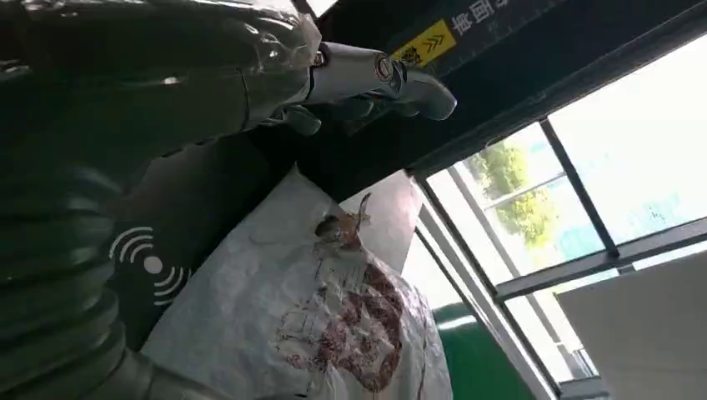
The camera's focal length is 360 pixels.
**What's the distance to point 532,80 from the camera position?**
26.3 centimetres

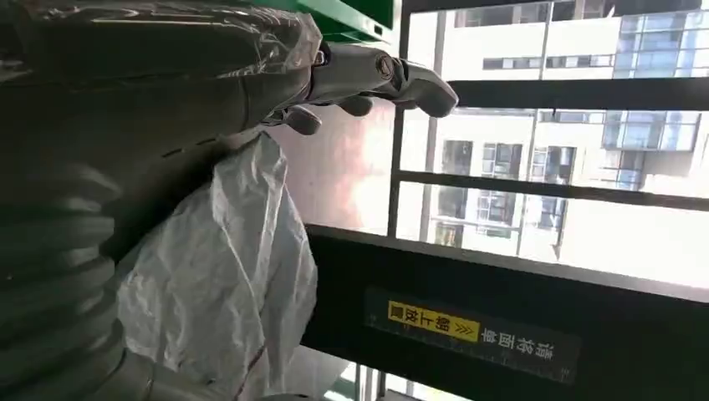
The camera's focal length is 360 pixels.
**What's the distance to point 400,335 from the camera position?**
37.3 centimetres

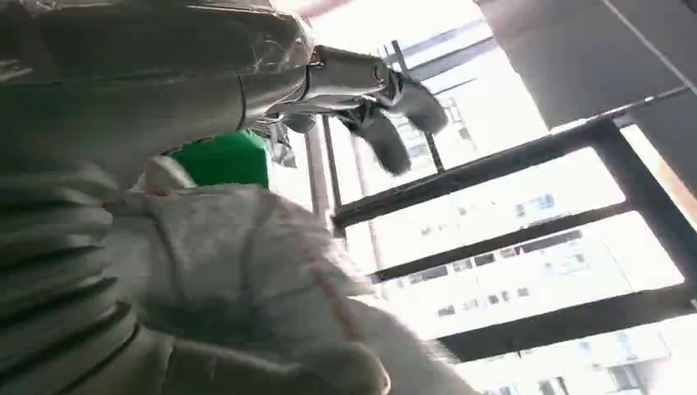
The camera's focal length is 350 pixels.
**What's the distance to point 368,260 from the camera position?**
243.6 centimetres

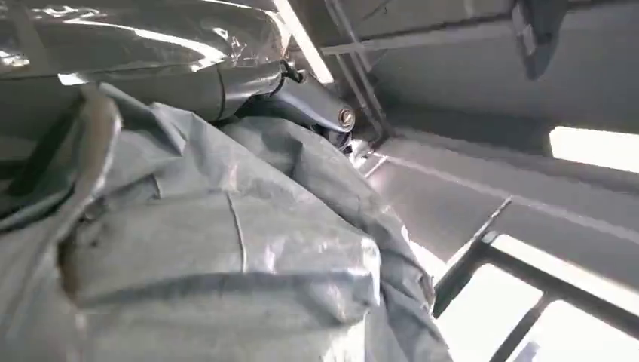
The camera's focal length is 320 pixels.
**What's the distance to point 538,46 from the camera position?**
64.1 centimetres

